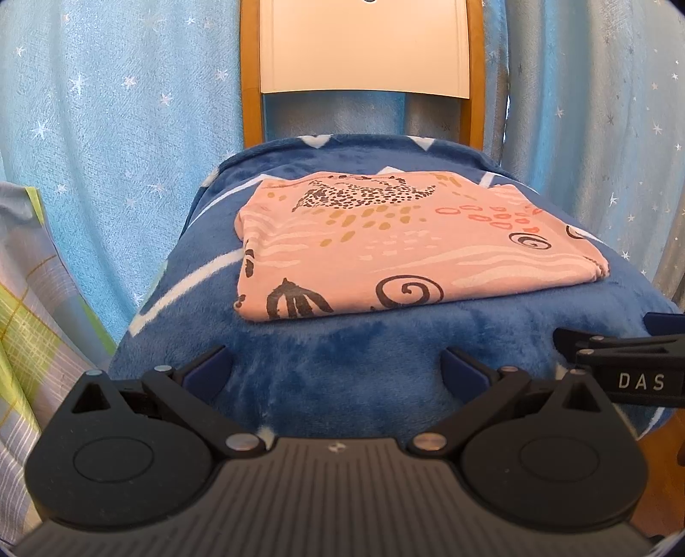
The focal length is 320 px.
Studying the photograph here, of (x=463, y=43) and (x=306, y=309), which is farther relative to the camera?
(x=463, y=43)

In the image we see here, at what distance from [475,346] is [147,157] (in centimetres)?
43.6

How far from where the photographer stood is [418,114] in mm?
454

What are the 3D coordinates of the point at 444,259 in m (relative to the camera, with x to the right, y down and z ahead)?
(0.060, -0.009, 0.172)

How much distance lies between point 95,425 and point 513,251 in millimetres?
226

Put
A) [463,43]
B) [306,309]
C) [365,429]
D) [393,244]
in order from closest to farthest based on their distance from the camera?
[365,429]
[306,309]
[393,244]
[463,43]

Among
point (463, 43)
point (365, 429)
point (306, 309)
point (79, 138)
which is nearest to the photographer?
point (365, 429)

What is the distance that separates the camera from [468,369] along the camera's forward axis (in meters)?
0.106

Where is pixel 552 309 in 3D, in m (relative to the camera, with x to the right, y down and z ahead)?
(0.126, 0.020, 0.156)

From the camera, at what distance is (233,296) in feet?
0.545

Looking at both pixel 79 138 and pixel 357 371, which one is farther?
pixel 79 138

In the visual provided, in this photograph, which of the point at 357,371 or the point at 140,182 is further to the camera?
the point at 140,182

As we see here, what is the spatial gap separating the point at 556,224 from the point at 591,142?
0.285 m

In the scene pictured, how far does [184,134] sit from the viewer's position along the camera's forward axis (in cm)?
36.7

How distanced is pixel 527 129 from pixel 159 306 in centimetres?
55.7

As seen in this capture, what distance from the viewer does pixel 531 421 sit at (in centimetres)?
6.0

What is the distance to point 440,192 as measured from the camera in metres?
0.258

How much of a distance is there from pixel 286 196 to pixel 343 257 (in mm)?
110

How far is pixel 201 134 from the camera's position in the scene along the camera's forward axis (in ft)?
1.246

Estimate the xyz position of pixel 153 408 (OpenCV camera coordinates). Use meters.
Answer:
(-0.055, 0.040, 0.079)

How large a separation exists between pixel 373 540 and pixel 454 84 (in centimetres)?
51.4

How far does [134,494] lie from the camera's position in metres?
0.039

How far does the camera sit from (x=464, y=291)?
158 millimetres
